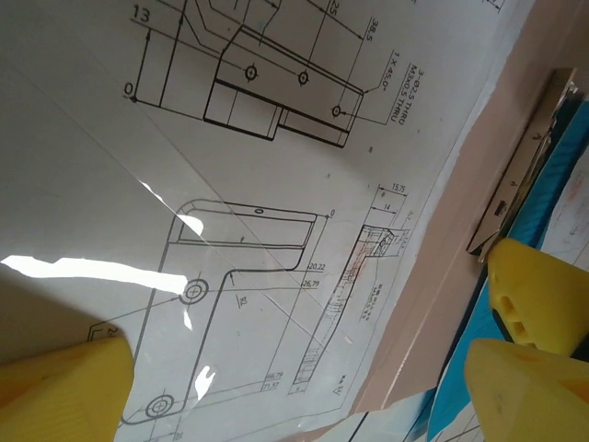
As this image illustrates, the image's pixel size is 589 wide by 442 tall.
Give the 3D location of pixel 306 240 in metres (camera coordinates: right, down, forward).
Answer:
(0.004, 0.005, 0.113)

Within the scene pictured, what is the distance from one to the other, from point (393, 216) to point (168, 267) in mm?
84

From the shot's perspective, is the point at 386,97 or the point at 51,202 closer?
the point at 51,202

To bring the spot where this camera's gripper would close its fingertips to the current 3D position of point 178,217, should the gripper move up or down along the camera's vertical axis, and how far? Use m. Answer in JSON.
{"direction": "up", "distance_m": 0.035}

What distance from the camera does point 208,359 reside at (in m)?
0.110

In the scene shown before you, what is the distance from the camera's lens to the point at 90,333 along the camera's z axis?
0.083 meters

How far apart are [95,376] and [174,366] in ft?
0.088

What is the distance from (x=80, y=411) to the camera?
73mm

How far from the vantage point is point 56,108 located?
0.061 m

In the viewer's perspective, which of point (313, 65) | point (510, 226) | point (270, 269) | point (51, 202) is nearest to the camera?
point (51, 202)

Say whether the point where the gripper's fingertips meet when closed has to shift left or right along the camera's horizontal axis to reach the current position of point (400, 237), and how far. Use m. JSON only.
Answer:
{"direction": "right", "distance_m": 0.042}

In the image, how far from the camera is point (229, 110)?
0.080 m

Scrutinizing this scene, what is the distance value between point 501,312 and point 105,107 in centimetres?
19.5

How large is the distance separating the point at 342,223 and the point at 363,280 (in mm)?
33

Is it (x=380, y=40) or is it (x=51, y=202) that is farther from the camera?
(x=380, y=40)

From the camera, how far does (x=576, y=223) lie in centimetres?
31.0

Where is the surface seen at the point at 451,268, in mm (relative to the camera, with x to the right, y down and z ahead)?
(85, 24, 194)

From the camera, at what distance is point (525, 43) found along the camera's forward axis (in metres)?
0.140

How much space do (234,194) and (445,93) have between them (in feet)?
0.275

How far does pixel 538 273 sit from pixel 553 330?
0.026 meters

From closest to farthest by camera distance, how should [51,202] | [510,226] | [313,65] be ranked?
1. [51,202]
2. [313,65]
3. [510,226]

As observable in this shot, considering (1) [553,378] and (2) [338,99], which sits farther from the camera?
(2) [338,99]

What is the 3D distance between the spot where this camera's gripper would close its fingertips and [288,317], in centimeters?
3.1

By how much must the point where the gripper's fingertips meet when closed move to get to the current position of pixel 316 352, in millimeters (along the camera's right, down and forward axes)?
(8, 17, 50)

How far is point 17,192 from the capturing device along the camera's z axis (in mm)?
63

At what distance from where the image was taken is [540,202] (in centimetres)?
20.5

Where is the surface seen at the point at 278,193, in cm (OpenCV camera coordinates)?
(-0.4, -0.8, 9.8)
